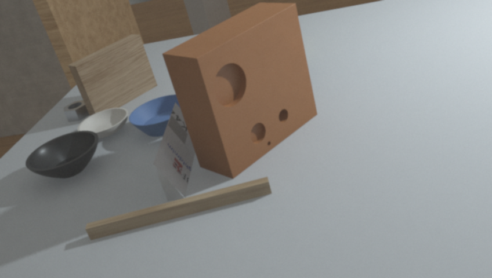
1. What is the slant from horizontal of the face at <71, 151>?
44°
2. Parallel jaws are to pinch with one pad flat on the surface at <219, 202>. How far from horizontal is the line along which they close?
0°
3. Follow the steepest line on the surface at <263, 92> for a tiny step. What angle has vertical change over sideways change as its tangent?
90°
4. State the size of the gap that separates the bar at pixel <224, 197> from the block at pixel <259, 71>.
4 cm
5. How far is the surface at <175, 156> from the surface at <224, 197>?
10 cm
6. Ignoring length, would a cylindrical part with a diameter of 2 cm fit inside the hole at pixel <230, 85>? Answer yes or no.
yes
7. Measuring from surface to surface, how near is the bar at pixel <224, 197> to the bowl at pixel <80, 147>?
13 cm
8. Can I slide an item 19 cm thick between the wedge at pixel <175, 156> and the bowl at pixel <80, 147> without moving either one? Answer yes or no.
no
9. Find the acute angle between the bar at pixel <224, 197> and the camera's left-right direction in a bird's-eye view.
6°
